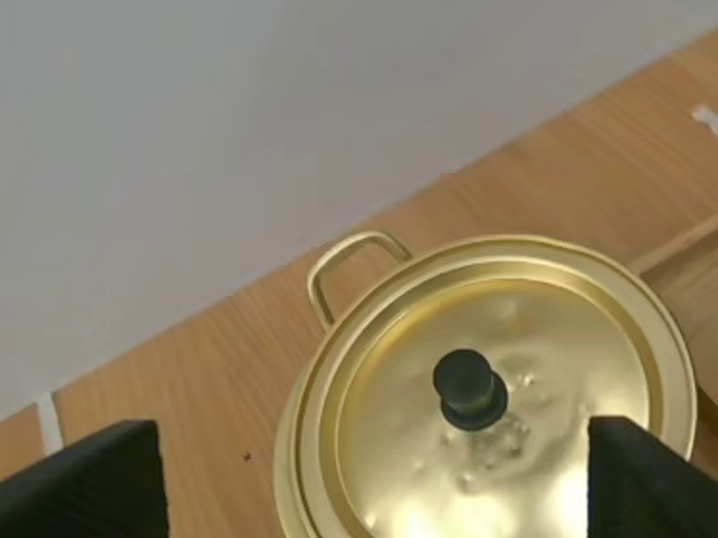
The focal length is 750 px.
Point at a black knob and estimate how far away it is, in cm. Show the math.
Position in the image: (471, 391)
Edges: (442, 358), (493, 423)
Size in the image = √((493 - 442)² + (423 - 358)²) = 83 px
Actual size ≈ 3.3 cm
Distance from the camera = focal length · actual size / size in the image = 750 · 3.3 / 83 = 29.8 cm
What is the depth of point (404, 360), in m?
0.332
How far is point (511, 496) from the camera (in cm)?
28.1
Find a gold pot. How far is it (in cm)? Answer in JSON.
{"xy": [432, 456], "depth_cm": 29.7}
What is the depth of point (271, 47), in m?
0.379
